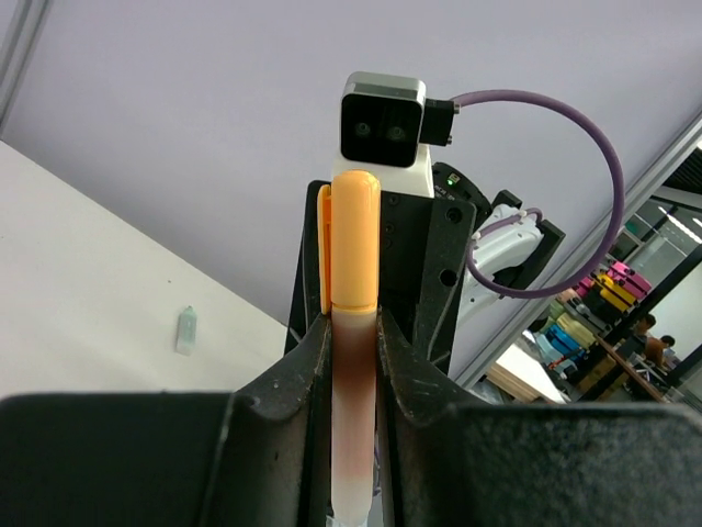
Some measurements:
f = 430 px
does the surface at [489, 57] sit further than 50 cm away from the lens
Return a boolean. -> True
Straight-line distance, the surface at [371, 473] to the surface at [148, 258] in cm? Roughly is fine. -> Approximately 68 cm.
I want to know how far the surface at [565, 83] is from the camera. (Unit: cm) Roughly is fine. -> Approximately 71 cm.
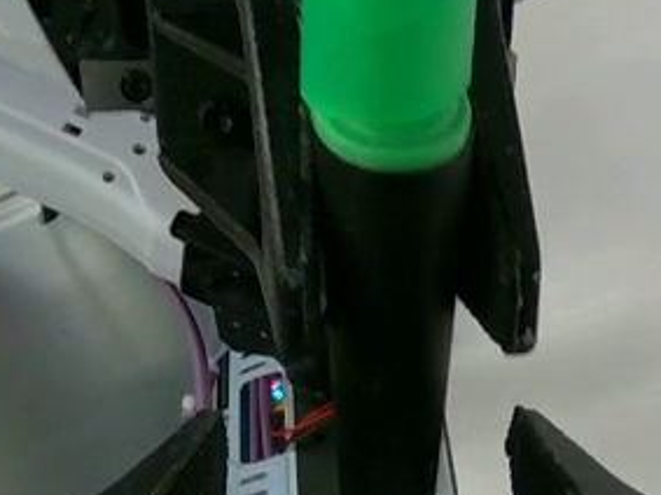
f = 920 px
does the surface at [589, 117] sit further than 100 cm away from the lens
Return a boolean. -> False
Straight-line distance, the surface at [585, 178] to the surface at [589, 117] in cm? Roughly is fine. -> Approximately 5 cm.
I want to know how far the surface at [585, 178] is from the camera. (Unit: cm) Roughly is fine. -> Approximately 52 cm.
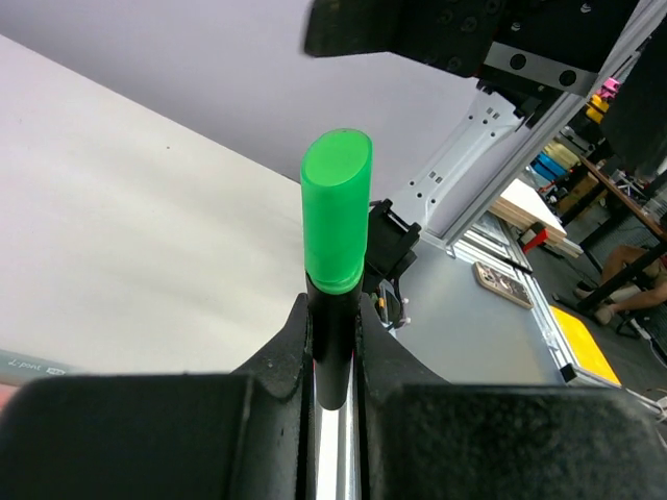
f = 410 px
does the surface at [445, 263] sit further than 200 cm away from the lens
Return a boolean. -> False
Straight-line distance, the surface at [592, 139] to the surface at [389, 81] in cm? Roughly is fine. -> Approximately 432 cm.
I want to know how far the surface at [480, 213] is from the camera. (Unit: cm) Roughly is fine. -> Approximately 84 cm.
